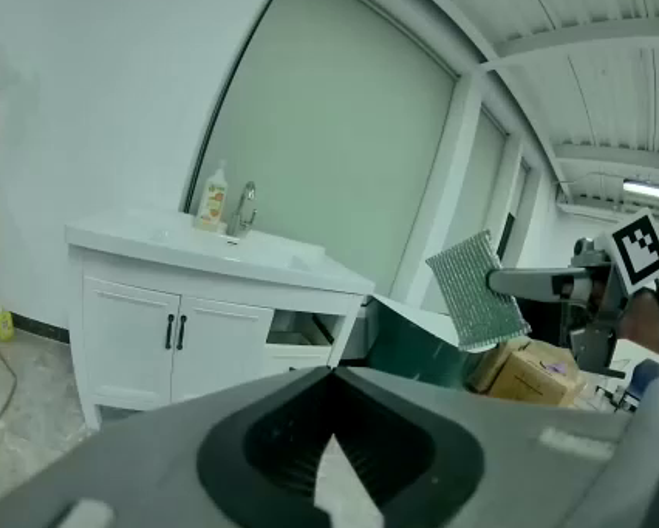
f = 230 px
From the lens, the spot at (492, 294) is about 0.23 m away.
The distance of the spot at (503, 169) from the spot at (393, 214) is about 1.56 m.
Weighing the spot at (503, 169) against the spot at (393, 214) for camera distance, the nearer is the spot at (393, 214).
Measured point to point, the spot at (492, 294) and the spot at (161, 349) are 0.82 m apart.
